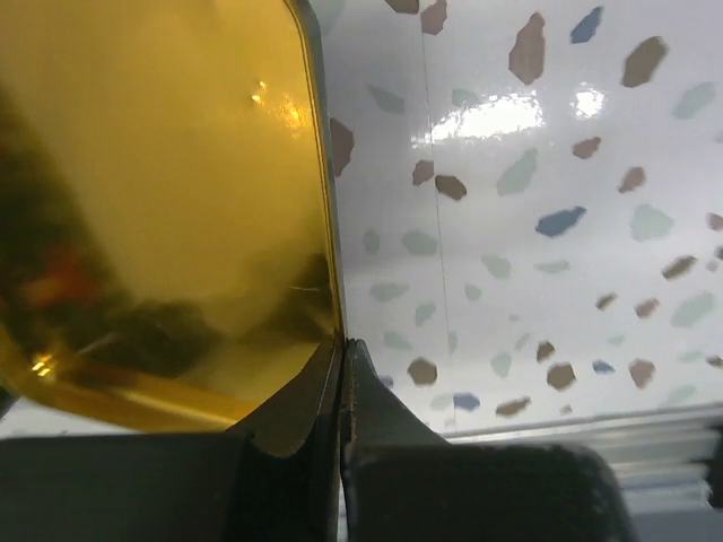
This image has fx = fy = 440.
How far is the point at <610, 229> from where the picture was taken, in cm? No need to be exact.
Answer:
18
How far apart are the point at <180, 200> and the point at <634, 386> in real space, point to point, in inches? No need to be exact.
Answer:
9
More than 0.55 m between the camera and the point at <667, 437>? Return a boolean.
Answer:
False
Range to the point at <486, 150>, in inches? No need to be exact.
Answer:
6
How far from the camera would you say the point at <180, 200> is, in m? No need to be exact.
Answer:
0.16
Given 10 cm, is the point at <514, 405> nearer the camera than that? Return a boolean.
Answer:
False
